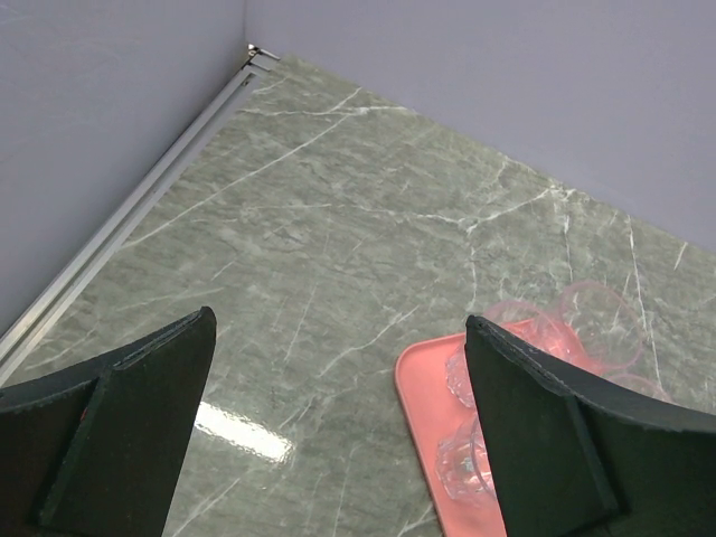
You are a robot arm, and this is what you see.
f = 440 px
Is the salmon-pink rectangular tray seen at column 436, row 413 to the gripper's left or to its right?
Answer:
right
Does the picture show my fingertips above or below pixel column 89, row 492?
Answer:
above
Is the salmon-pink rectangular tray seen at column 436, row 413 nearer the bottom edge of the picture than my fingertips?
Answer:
yes
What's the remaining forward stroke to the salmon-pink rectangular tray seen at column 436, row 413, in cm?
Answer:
about 7.8cm
